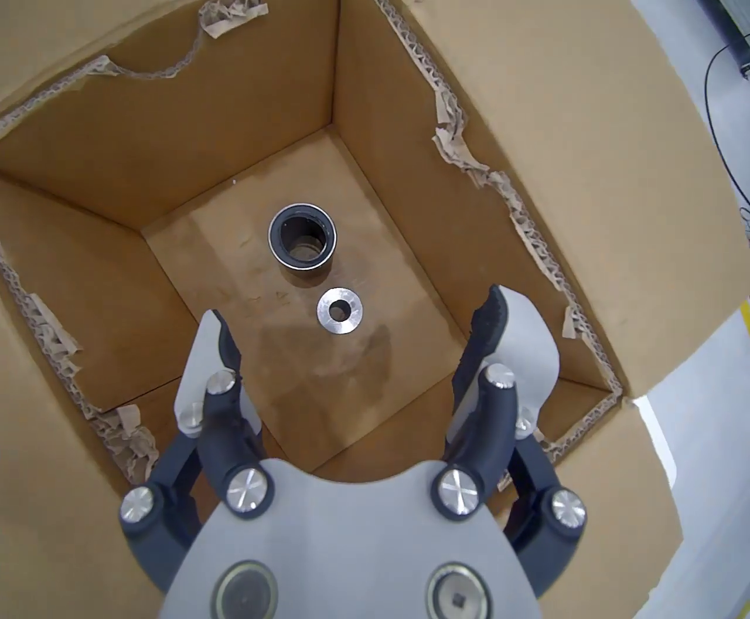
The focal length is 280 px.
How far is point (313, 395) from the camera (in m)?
0.27
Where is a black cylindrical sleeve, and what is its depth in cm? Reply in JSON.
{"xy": [302, 236], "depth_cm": 24.0}
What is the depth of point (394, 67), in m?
0.17
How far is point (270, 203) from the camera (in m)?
0.27
